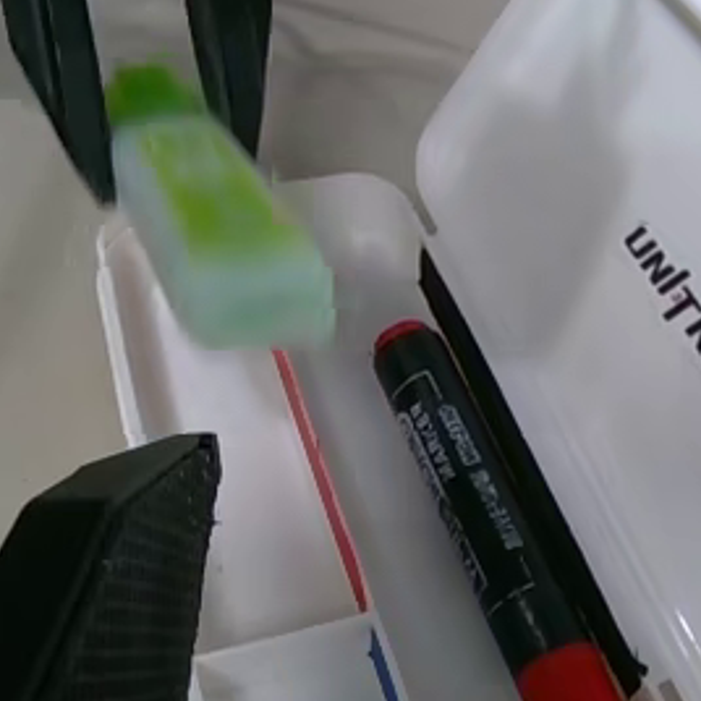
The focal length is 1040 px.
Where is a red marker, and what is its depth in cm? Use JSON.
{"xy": [563, 678], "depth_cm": 21.6}
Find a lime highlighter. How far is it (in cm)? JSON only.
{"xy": [244, 275], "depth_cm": 18.3}
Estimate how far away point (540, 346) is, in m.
0.28
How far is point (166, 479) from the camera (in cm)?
8.7
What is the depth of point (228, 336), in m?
0.19
